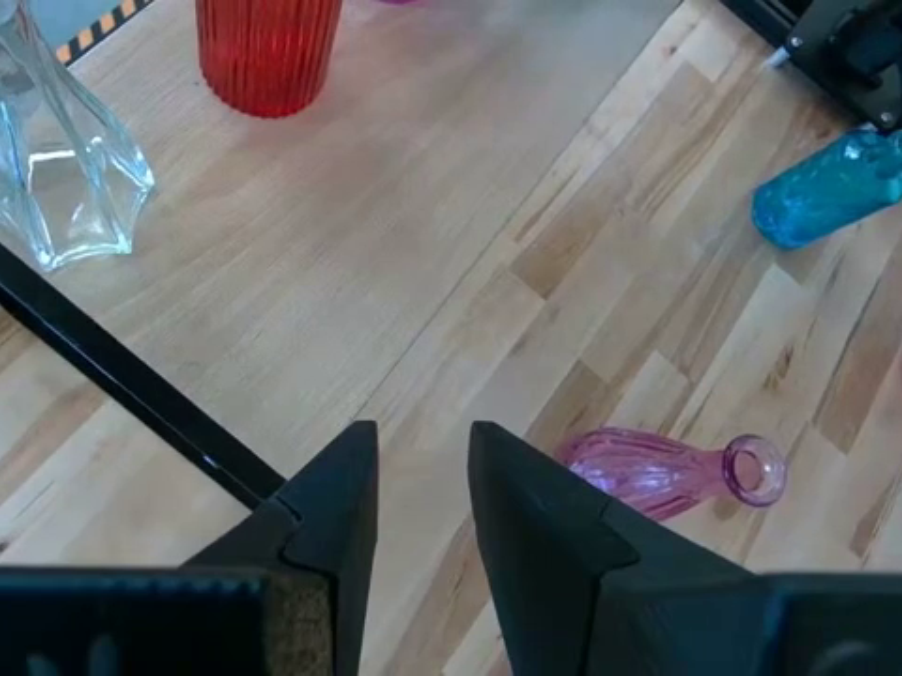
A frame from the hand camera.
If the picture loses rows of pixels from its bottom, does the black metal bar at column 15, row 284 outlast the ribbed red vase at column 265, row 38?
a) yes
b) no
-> b) no
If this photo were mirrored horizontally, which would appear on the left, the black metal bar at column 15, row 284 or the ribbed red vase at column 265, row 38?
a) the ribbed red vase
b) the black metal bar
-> a) the ribbed red vase
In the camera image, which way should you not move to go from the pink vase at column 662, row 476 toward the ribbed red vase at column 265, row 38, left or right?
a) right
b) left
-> a) right
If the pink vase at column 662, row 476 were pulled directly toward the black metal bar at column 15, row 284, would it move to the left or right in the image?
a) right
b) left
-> b) left
